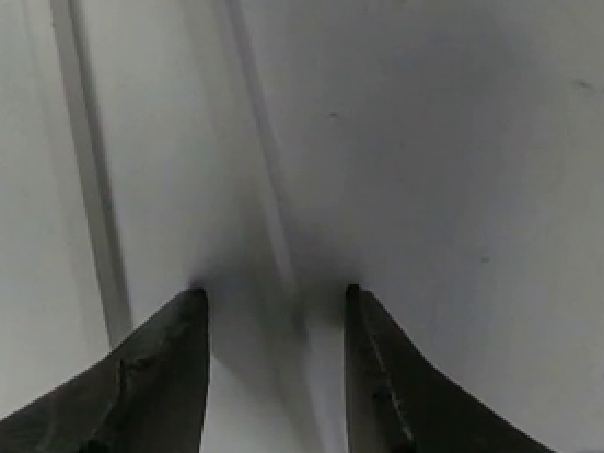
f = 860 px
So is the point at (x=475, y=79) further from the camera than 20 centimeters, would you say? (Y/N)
N
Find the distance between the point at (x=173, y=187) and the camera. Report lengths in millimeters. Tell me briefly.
Relative to the camera, the point at (x=173, y=187) sits at a depth of 137 millimeters.
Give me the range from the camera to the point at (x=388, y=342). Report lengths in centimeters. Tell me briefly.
The point at (x=388, y=342) lies at roughly 11.6 centimeters from the camera.
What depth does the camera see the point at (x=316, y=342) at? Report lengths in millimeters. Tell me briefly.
The camera sees the point at (x=316, y=342) at a depth of 156 millimeters.
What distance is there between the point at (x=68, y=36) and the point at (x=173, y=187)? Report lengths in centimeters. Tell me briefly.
The distance separating the point at (x=68, y=36) and the point at (x=173, y=187) is roughly 2.9 centimeters.
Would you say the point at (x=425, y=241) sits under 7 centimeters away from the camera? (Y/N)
N
